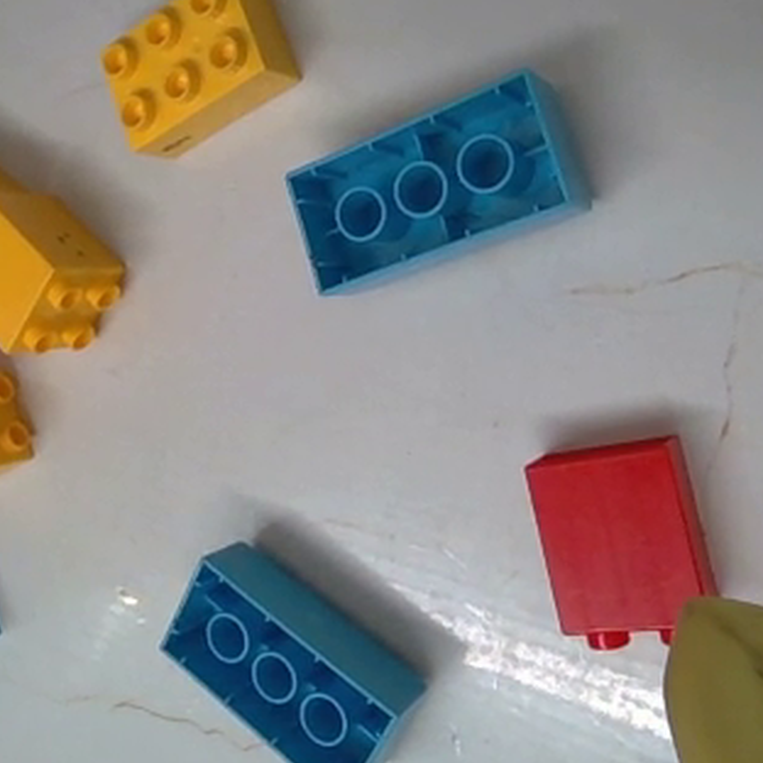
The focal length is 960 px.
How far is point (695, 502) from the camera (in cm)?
21.0
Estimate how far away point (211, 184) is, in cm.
27.6
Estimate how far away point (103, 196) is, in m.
0.297
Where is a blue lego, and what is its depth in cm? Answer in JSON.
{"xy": [292, 671], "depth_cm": 24.1}
